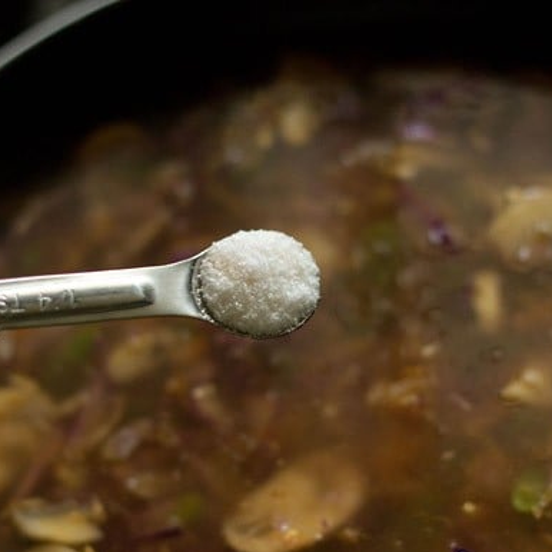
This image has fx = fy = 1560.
From the lens, the white salt is about 0.237 m away.
The range from the camera to the spot at pixel (456, 133) is 0.295 m.
Going straight from the spot at pixel (436, 122) to the white salt at (259, 282) covers 0.075 m.
As far as I can tell, the spot at pixel (436, 122) is 0.297 m from the camera.
Seen from the camera, the spot at pixel (33, 431) lies at a depth of 0.272 m.
